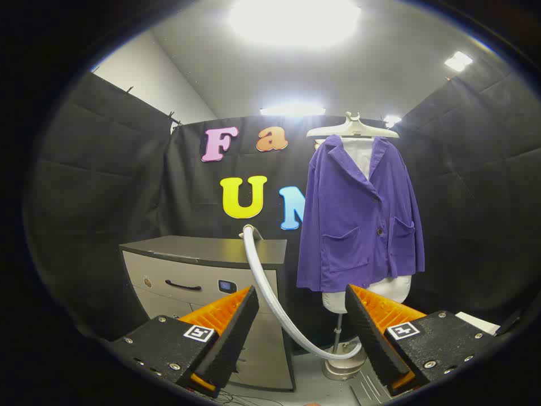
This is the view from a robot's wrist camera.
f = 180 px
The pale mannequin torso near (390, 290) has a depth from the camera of 16.5 in.
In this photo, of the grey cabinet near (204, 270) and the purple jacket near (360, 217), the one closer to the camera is the grey cabinet.
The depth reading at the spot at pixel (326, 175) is 22.4 in.
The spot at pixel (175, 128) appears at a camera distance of 51.0 in.
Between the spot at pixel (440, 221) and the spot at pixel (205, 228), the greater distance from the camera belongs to the spot at pixel (205, 228).
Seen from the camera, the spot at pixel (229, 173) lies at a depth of 48.4 in.
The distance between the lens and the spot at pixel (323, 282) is 19.7 in.
